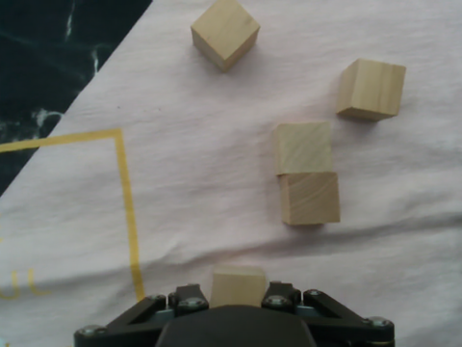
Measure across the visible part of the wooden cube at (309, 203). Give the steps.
Physical size ≈ 2.9 cm
Endpoints: (308, 174), (311, 224)
Size in the image = √((311 - 308)² + (224 - 174)²) = 50 px
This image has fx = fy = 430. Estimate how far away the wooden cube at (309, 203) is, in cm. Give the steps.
Depth = focal length × physical size / size in the image = 430 × 2.9 / 50 = 24.9 cm
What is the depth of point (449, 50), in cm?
29.1
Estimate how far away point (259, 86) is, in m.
0.284
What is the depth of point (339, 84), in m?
0.286
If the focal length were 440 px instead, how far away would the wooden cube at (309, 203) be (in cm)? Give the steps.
Depth = focal length × physical size / size in the image = 440 × 2.9 / 50 = 25.5 cm
